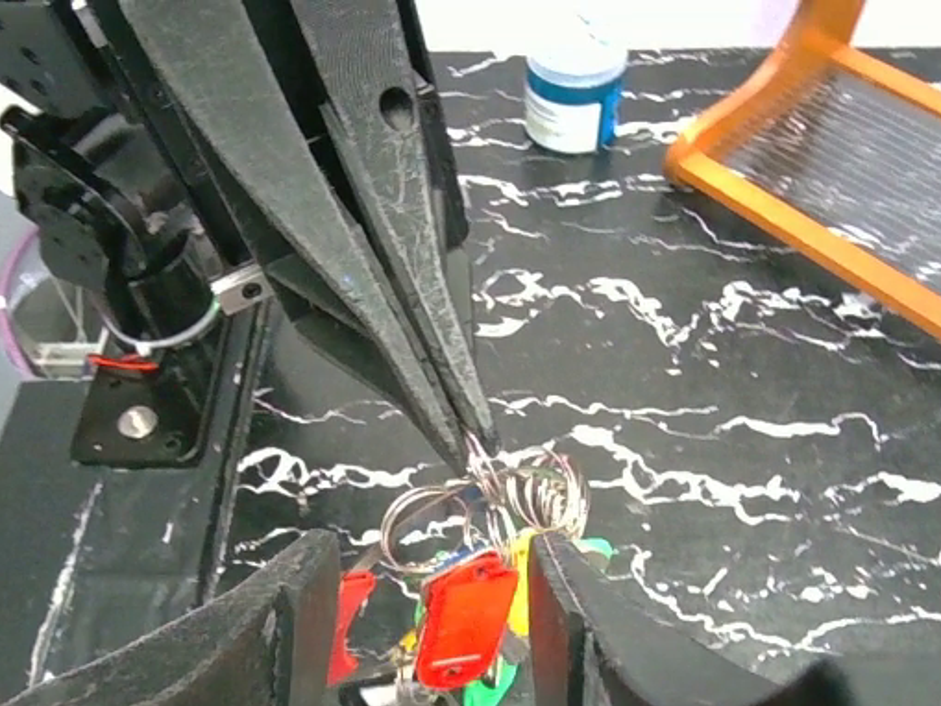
Is the keys at (461, 618) within a radius of 3.6 cm around the gripper fingertips?
[a] Yes
[b] No
[b]
